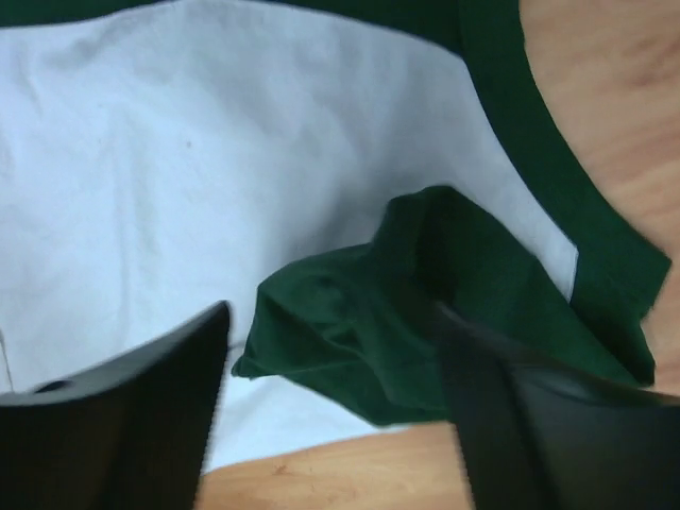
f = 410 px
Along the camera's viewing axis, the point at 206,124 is 9 in out.
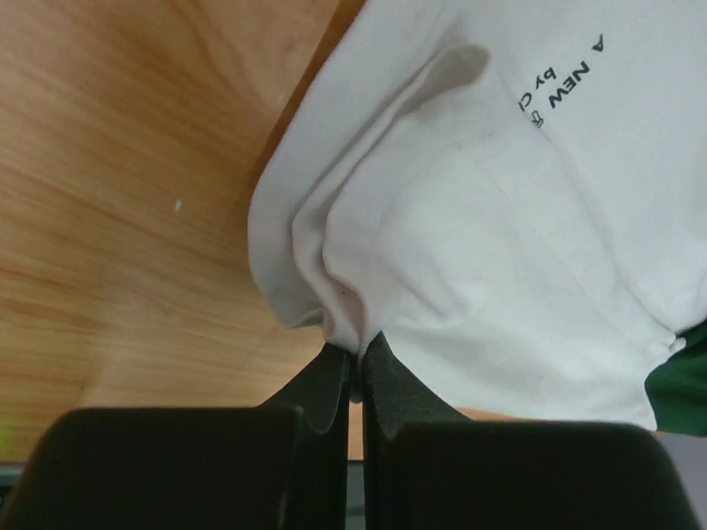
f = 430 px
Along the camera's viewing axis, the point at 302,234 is 5 in out.
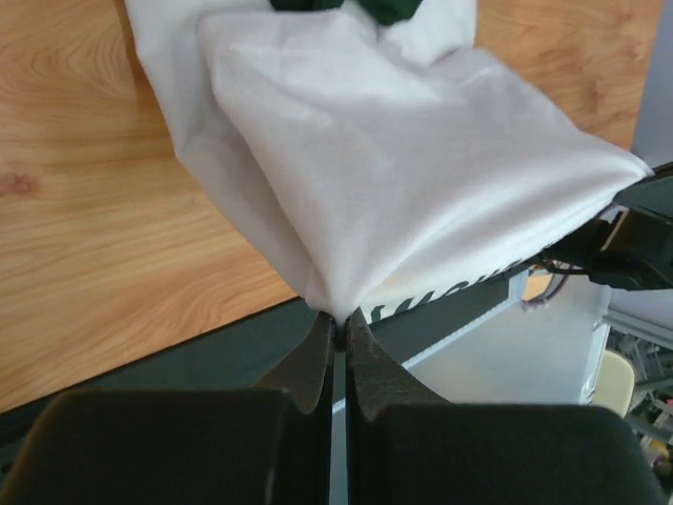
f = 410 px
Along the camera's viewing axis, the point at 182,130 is 8 in out.
